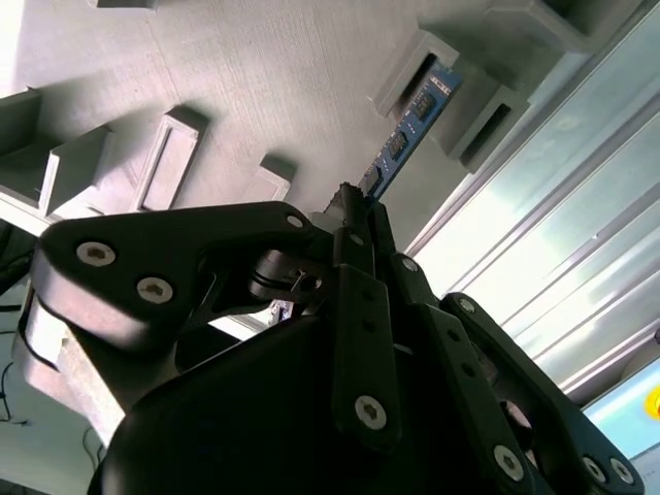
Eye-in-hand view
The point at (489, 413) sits 7.7 centimetres from the camera.
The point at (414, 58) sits 15.5 centimetres from the camera.
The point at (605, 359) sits 26.6 centimetres from the camera.
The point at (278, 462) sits 6.0 centimetres from the camera.
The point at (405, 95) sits 16.8 centimetres from the camera.
